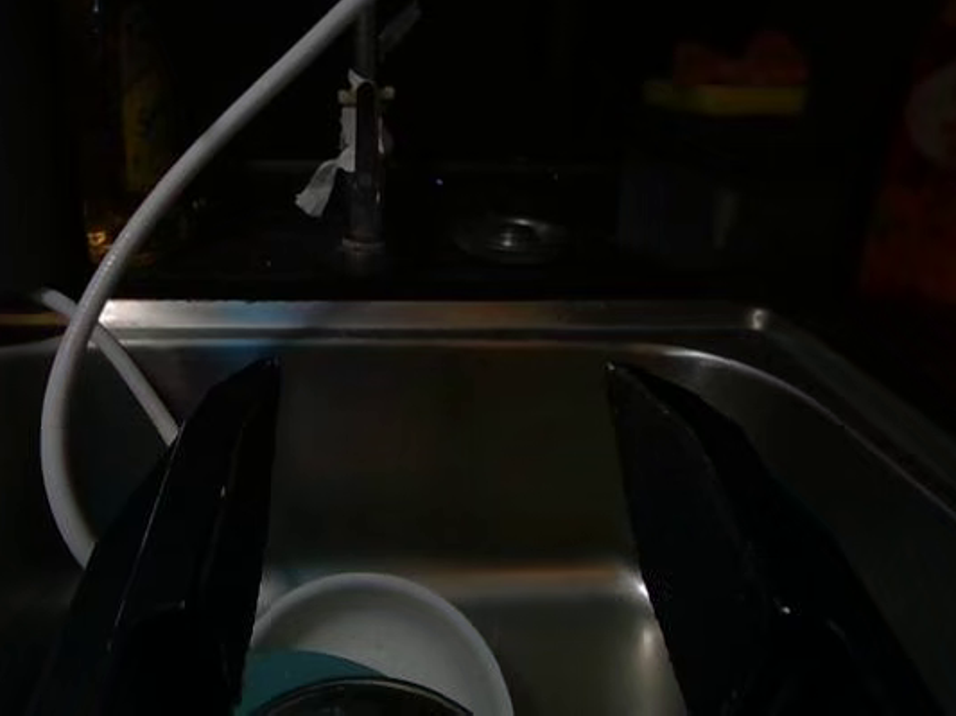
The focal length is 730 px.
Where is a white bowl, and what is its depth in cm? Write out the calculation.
Position in the image: (388, 625)
Edge pixels: (279, 599), (498, 664)
Span in pixels = sqrt((498 - 279)^2 + (664 - 599)^2) = 228 px
Actual span: about 11.8 cm
Distance = focal length * actual span / span in pixels = 730 * 11.8 / 228 = 37.8 cm
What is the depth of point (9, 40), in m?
0.38
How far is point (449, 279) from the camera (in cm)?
47.0
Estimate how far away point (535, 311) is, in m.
0.46
